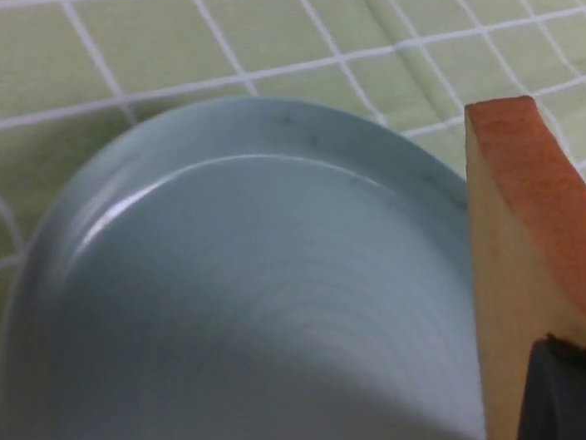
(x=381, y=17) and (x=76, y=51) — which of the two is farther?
(x=381, y=17)

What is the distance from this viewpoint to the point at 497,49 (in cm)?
36.2

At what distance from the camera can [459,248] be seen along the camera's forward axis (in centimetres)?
27.3

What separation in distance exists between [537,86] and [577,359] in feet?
0.96

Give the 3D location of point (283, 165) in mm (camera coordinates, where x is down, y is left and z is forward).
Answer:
(-19, 3, 253)

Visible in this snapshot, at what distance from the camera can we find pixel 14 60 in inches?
8.88

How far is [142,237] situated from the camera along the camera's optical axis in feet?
0.70

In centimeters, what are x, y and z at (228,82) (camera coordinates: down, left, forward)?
(-4.8, 2.3, 26.4)

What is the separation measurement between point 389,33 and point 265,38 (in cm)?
6.7

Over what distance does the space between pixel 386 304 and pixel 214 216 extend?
6.6 centimetres

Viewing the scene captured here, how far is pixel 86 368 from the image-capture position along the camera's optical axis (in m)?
0.19

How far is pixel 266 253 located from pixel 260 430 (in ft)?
0.18

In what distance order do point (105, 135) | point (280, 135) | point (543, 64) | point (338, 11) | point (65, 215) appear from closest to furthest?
point (65, 215) < point (105, 135) < point (280, 135) < point (338, 11) < point (543, 64)

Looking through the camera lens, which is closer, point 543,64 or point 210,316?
point 210,316

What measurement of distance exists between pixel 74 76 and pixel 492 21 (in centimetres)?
22.4

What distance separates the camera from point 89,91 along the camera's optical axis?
0.766 ft

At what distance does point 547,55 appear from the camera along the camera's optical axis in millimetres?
384

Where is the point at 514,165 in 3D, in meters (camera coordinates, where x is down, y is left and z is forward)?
(-0.010, -0.041, 0.136)

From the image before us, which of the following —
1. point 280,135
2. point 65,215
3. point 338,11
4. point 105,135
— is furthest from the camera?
point 338,11

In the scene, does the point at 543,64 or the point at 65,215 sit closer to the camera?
the point at 65,215

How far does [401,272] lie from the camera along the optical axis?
258 millimetres

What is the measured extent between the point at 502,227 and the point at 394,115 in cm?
17.8

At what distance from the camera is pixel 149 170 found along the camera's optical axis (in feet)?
0.74
